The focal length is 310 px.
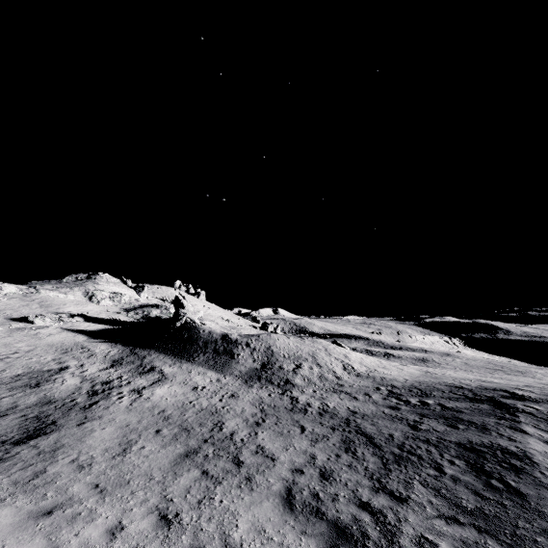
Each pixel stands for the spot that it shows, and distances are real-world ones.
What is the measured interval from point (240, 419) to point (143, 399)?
19.9 feet

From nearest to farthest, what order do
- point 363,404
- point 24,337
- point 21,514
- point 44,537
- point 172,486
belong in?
point 44,537, point 21,514, point 172,486, point 363,404, point 24,337

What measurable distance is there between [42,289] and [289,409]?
44.5m

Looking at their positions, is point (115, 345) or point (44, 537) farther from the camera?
point (115, 345)

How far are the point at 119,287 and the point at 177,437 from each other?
154 ft

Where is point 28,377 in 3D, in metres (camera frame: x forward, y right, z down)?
(19.37, -15.70, 6.67)

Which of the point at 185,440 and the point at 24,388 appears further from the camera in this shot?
the point at 24,388

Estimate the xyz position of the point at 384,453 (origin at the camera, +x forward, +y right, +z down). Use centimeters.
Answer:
(1074, 384, 629)

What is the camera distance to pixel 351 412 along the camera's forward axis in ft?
50.1

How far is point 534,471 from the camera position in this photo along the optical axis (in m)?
8.93

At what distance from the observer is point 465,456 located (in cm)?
1010

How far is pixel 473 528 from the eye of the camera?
22.8 ft

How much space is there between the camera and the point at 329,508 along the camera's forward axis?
760 centimetres

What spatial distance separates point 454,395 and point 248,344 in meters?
16.4

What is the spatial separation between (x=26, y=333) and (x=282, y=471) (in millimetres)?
29561

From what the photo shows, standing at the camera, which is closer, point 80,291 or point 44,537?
point 44,537

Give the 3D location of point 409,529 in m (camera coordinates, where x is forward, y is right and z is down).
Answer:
(6.89, 3.03, 5.75)

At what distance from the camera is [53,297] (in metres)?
42.6

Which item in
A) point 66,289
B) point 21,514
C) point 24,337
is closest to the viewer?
point 21,514

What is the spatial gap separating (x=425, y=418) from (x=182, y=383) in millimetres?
14141

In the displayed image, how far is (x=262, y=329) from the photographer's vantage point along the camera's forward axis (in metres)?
48.7

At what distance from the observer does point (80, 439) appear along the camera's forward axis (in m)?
11.3

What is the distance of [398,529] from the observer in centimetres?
689
